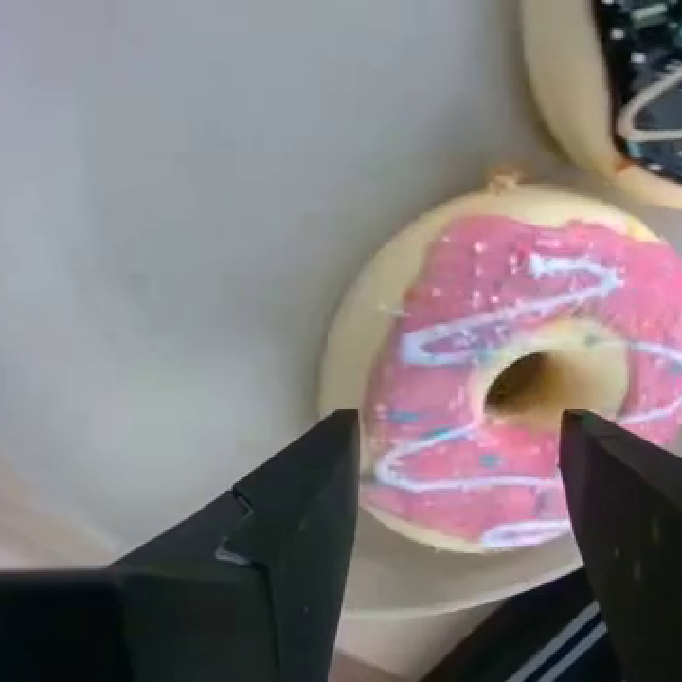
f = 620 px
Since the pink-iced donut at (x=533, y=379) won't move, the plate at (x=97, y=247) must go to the right in the image to meet it.
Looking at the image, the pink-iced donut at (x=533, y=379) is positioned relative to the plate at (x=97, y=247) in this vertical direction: down.
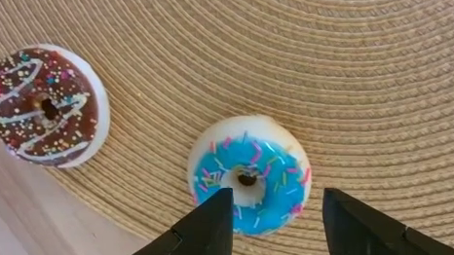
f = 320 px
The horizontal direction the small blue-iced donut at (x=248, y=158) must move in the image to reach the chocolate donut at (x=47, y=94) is left.
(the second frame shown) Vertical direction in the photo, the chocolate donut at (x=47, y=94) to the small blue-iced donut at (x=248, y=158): down.
